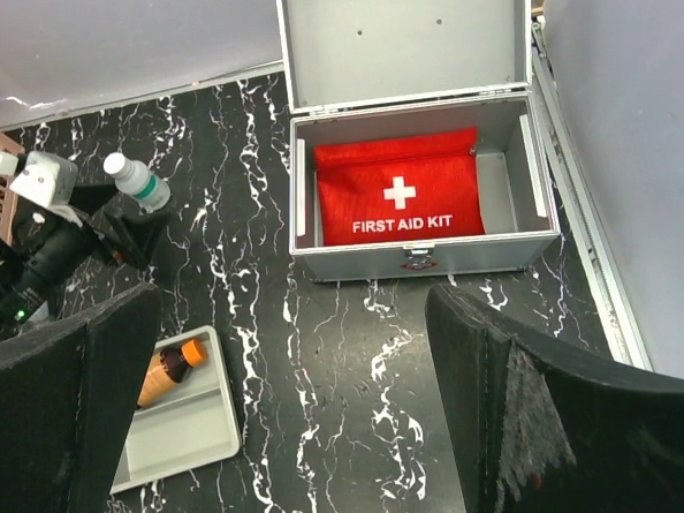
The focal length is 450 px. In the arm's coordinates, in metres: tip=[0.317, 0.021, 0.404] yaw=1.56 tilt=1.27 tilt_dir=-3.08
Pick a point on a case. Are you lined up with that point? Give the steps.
Case: pixel (407, 46)
Going straight down, the gripper lands at: (378, 382)
Offset right in the image ≈ 0.061 m
Offset up in the image ≈ 0.342 m
Image right, in the arm's axes = (cos(yaw), sin(yaw)) = (cos(1.56), sin(1.56)) = (0.011, 1.000)
Image up, in the arm's axes = (-sin(yaw), cos(yaw)) = (-1.000, 0.011)
Move = offset right × image right + offset up × image up = 0.061 × (0.011, 1.000) + 0.342 × (-1.000, 0.011) = (-0.341, 0.065) m
Target = tip + move = (0.317, 0.021) + (-0.341, 0.065) = (-0.024, 0.086) m
Length of the move = √((-0.341)² + 0.065²) = 0.347 m
Lined up (within 0.02 m)? 0.347 ≥ 0.02, so no
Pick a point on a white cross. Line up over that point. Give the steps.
White cross: pixel (400, 193)
Going straight down, the gripper lands at: (378, 382)
Offset right in the image ≈ 0.041 m
Offset up in the image ≈ 0.202 m
Image right, in the arm's axes = (cos(yaw), sin(yaw)) = (cos(1.56), sin(1.56)) = (0.011, 1.000)
Image up, in the arm's axes = (-sin(yaw), cos(yaw)) = (-1.000, 0.011)
Move = offset right × image right + offset up × image up = 0.041 × (0.011, 1.000) + 0.202 × (-1.000, 0.011) = (-0.202, 0.043) m
Target = tip + move = (0.317, 0.021) + (-0.202, 0.043) = (0.115, 0.064) m
Length of the move = √((-0.202)² + 0.043²) = 0.207 m
Lined up before moving (within 0.02 m)? 0.207 ≥ 0.02, so no
